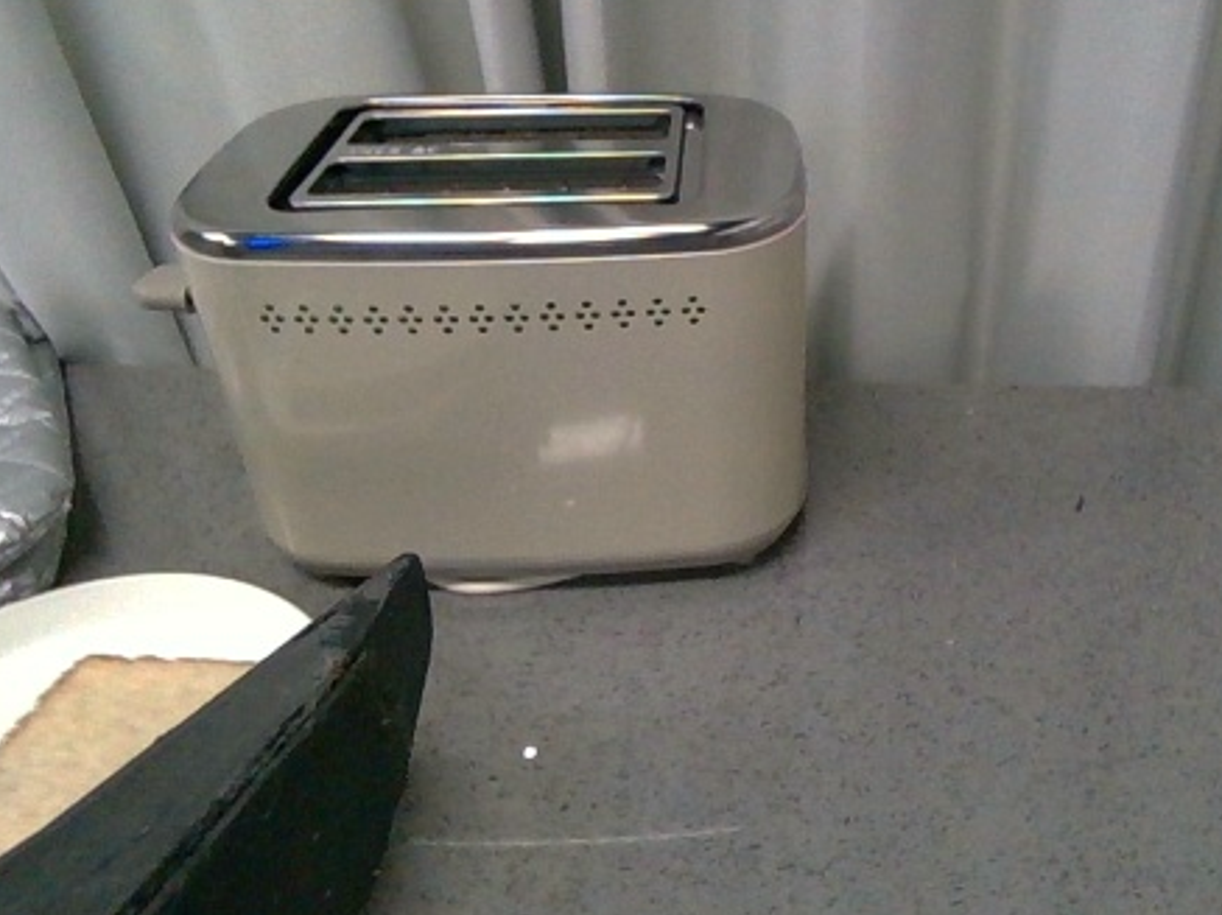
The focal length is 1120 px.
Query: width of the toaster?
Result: 233mm
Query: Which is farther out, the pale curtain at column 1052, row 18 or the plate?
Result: the pale curtain
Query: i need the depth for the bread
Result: 328mm
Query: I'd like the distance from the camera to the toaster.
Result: 427mm
